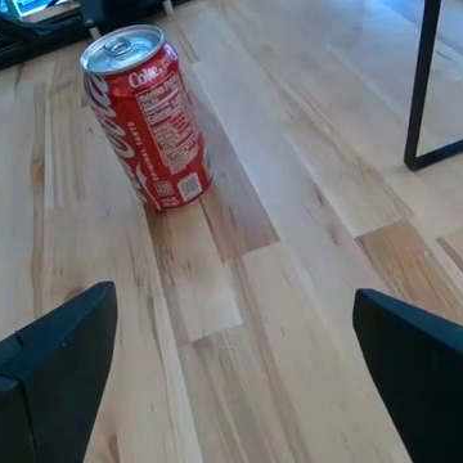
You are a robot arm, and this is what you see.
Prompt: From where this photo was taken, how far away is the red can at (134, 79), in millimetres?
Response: I'd estimate 248 mm.

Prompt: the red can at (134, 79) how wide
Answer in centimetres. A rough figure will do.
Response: 6 cm or so.

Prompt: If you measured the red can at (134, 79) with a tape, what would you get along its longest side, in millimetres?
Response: It's about 127 mm long.

